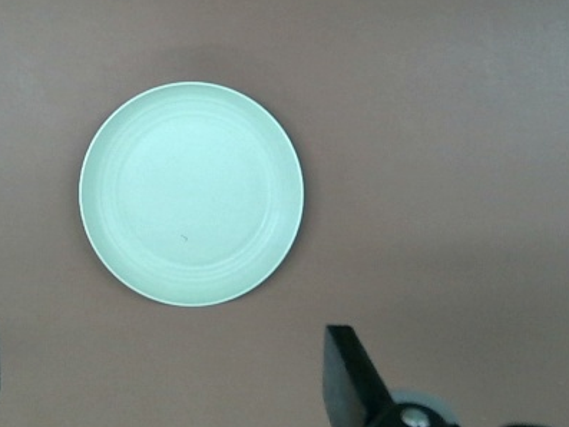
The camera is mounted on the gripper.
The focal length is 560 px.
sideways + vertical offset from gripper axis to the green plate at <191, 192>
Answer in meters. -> Right by 0.003m, down by 0.048m
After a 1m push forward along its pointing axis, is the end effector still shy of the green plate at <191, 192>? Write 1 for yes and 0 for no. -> 0
